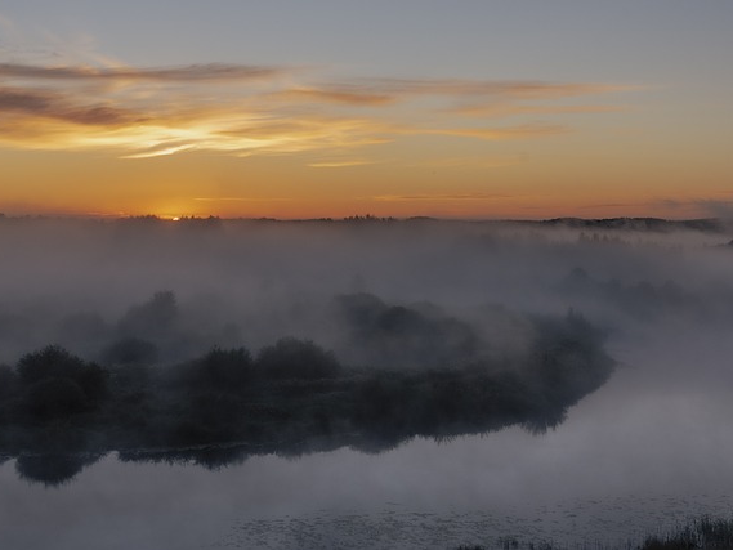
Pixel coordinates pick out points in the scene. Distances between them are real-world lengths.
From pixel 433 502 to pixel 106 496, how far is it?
39.0 ft

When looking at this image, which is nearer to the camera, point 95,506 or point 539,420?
point 95,506

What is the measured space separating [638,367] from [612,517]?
4134cm

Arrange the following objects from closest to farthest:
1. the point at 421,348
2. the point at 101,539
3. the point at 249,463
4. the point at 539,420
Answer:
the point at 101,539 → the point at 249,463 → the point at 539,420 → the point at 421,348

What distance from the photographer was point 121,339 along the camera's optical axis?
6229 centimetres

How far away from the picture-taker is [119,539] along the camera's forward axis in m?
29.3

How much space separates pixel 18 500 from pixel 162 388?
1490 centimetres

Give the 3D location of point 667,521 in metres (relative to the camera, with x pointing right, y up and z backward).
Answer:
(9.85, -8.04, -30.83)

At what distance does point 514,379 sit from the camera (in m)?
54.3

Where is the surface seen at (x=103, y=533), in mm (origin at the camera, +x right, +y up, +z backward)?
(-8393, -8271, -29892)

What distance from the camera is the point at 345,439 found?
43.3 meters

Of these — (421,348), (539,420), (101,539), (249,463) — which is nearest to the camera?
(101,539)

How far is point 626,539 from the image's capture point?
28856 mm

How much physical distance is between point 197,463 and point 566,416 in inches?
831

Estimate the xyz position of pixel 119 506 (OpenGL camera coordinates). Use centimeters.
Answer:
(-871, -817, -3298)

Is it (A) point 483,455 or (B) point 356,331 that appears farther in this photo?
(B) point 356,331

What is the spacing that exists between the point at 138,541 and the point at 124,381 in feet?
67.4

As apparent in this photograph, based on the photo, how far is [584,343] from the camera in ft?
240

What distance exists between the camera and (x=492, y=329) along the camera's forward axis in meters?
73.3

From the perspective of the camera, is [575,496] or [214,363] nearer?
[575,496]

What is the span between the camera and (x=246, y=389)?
1916 inches

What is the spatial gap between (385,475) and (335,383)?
1364 cm

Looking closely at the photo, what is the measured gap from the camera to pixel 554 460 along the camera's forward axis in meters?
40.0
